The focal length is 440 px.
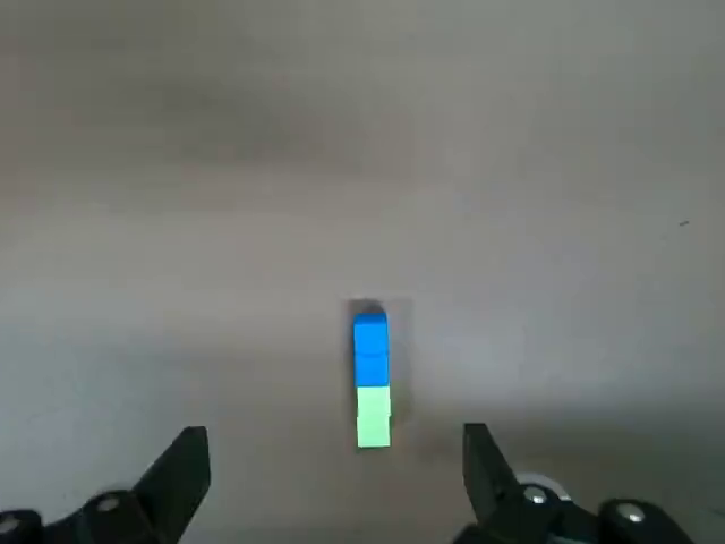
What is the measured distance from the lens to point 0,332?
0.275m

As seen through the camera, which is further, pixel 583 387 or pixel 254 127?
pixel 583 387

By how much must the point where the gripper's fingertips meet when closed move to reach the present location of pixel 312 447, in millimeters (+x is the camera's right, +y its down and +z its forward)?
(-25, 59, 131)

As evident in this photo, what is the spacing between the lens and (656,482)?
29.2cm

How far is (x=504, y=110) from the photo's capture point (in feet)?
0.821

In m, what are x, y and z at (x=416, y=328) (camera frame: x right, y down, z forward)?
(0.032, 0.034, 0.273)

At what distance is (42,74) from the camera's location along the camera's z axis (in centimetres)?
24.6

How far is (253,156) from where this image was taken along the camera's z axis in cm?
25.6

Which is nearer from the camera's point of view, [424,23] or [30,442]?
[424,23]

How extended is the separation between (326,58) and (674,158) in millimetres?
208

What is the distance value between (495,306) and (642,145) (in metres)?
0.126

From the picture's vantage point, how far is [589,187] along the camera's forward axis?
25.8 centimetres

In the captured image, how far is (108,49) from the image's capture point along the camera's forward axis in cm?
24.4

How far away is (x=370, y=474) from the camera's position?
291 millimetres

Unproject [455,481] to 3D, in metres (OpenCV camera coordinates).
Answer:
(0.061, 0.138, 0.291)

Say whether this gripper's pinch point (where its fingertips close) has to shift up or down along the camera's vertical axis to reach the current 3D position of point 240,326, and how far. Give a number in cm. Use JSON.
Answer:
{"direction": "up", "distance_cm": 2.2}

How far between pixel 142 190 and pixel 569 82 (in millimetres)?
255

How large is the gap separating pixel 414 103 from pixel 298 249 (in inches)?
4.26

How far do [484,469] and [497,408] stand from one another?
0.184m

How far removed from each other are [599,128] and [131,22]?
271 millimetres

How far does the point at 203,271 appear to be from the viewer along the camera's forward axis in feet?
0.877

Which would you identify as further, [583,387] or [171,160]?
[583,387]

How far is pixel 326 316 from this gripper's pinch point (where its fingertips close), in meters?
0.120

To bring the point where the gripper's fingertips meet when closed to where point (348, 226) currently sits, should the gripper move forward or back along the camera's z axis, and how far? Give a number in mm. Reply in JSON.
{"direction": "forward", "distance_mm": 107}

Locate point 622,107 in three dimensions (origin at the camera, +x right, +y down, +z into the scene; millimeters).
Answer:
(148, -95, 248)
